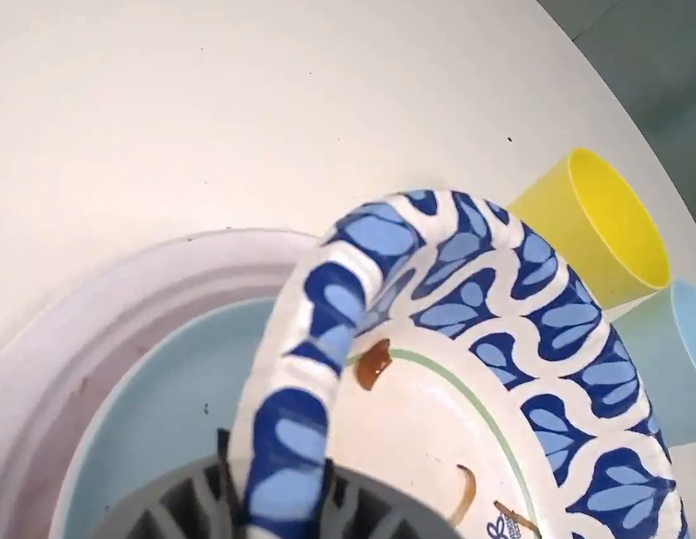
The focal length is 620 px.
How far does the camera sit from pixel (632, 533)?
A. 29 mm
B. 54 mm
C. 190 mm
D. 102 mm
C. 190 mm
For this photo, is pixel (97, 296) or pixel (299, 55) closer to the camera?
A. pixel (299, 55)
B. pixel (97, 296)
B. pixel (97, 296)
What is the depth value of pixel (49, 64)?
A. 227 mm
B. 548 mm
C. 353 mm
A. 227 mm
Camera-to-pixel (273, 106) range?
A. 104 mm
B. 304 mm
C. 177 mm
B. 304 mm
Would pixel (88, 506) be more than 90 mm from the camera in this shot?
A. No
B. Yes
B. Yes
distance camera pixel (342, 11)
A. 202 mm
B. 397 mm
B. 397 mm
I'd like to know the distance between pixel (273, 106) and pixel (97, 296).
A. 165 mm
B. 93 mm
A. 165 mm
